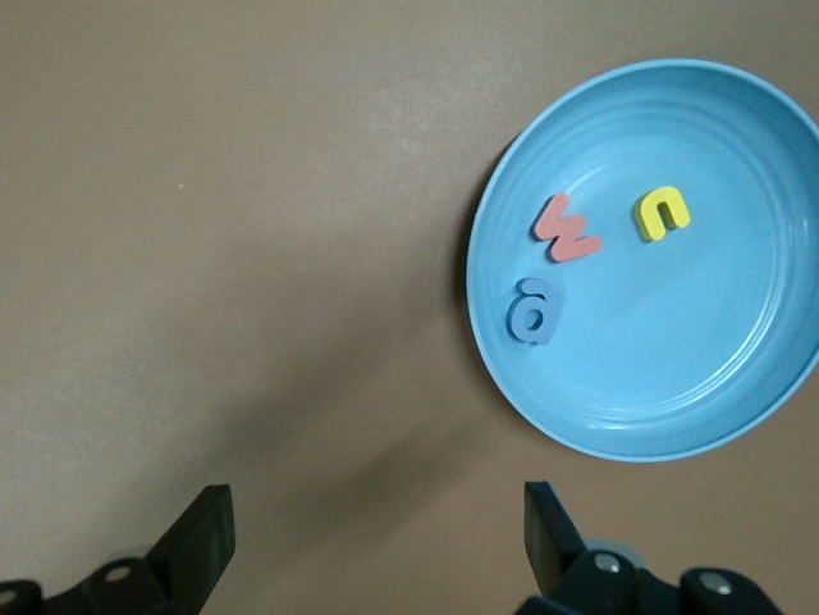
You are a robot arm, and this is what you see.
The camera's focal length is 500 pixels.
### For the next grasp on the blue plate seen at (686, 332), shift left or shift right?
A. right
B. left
A

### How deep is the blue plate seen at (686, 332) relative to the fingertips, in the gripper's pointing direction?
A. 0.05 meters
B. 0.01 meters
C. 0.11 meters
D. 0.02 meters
C

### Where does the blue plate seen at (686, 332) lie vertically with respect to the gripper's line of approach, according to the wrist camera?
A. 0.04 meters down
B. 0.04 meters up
B

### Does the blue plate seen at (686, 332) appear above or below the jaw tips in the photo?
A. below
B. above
B

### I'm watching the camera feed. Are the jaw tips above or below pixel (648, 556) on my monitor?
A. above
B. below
A

